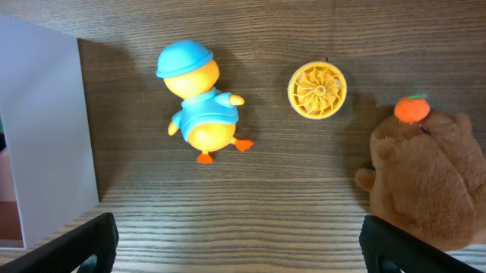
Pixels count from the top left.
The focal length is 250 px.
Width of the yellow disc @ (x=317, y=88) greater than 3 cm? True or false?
true
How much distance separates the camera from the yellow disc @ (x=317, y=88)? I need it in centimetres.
~21.9 cm
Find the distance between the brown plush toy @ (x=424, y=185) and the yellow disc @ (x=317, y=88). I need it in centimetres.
~11.0 cm
